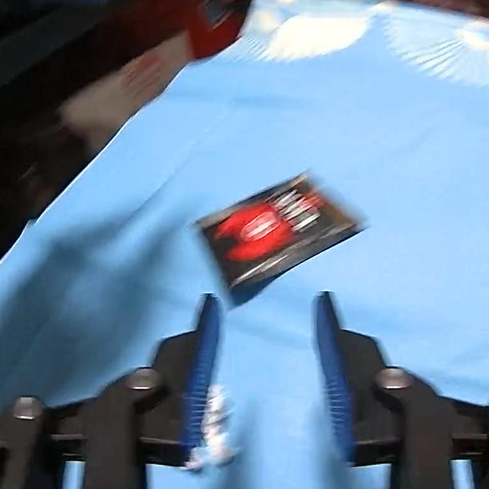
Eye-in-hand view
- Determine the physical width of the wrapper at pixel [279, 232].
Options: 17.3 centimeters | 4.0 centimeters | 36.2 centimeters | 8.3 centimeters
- 8.3 centimeters
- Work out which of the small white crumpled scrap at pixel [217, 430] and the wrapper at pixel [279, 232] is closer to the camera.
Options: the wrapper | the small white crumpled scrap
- the small white crumpled scrap
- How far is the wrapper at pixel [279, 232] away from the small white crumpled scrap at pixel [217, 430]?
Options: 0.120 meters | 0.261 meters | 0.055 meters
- 0.120 meters
